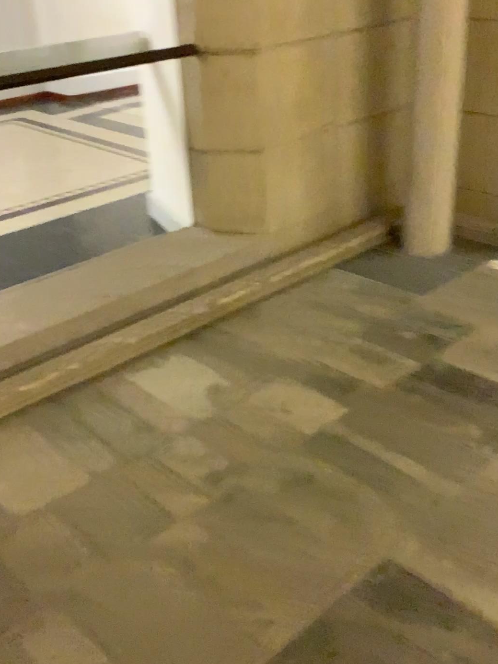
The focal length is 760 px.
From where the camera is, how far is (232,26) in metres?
3.03

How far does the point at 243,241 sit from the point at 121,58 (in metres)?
0.94

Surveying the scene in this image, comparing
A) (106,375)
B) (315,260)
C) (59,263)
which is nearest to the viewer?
(106,375)

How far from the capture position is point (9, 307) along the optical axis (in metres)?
2.93

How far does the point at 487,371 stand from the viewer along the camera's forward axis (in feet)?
8.44

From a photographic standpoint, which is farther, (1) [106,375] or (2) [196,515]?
(1) [106,375]

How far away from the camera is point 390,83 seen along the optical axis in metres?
3.63

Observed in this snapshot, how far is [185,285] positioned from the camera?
10.3 ft

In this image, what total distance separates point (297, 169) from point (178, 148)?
699 millimetres

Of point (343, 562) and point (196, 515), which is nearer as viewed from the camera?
point (343, 562)

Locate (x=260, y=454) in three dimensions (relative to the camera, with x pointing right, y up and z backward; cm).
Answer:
(4, -36, -225)

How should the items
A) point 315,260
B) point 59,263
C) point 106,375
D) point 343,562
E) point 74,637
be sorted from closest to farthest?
point 74,637
point 343,562
point 106,375
point 315,260
point 59,263

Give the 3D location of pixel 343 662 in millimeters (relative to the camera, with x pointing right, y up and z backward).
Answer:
(196, -681, -1614)

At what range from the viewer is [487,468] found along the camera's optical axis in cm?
214

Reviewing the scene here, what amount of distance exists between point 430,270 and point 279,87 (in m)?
1.01

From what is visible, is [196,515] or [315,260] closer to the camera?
[196,515]

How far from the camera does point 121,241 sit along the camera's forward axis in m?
4.14

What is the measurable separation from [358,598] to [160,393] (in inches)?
41.5

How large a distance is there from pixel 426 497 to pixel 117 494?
2.74 feet

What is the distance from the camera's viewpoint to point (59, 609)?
1774 mm

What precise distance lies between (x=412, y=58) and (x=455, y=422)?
6.46 ft

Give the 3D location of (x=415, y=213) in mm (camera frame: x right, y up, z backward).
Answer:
(744, 529, -3390)

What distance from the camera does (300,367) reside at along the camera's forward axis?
2.67 m
